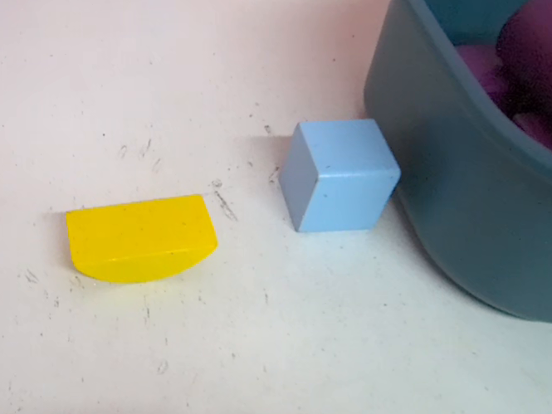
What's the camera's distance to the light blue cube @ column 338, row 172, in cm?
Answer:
Around 22.1 centimetres
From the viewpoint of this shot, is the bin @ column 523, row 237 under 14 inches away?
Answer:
Yep
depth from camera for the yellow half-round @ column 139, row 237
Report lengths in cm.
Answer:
Around 19.8 centimetres
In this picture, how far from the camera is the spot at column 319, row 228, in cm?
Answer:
Around 23.7 centimetres
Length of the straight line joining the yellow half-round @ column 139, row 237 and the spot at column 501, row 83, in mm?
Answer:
Around 160 millimetres
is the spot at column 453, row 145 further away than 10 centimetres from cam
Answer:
Yep
